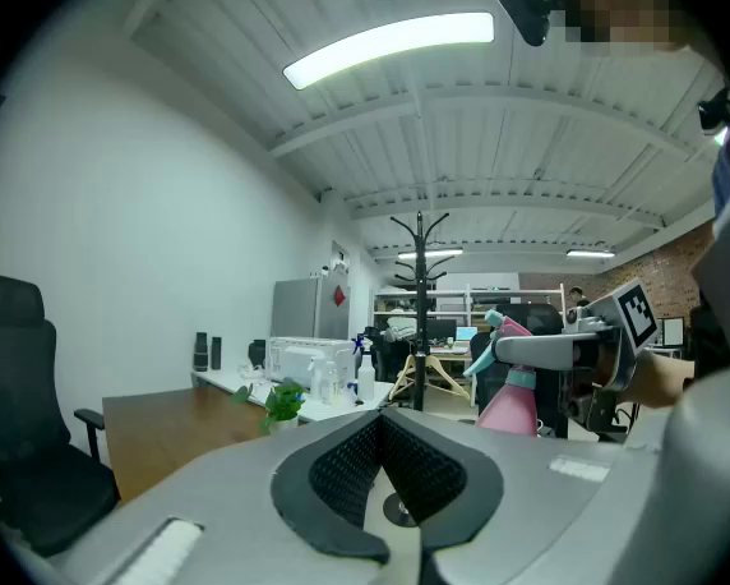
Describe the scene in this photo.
This is a wide-angle view of an office or workshop with white walls and a ribbed white ceiling with long lights. A gripper fills the bottom of the picture, and a pink and teal spray bottle is on the right. Behind them are a brown table, a white surface with various items, a dark coat stand, black chairs and a grey cabinet or fridge.

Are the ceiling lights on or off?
The ceiling lights are on.

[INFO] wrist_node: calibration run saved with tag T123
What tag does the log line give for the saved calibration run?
T123

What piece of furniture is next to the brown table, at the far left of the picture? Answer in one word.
Chair

How much is the distance from the surface at (527,411) to the surface at (428,402) in meters? Just the number.
2.74

What's the range from the camera to the bottle at (511,406) in meters? Just the number.
0.13

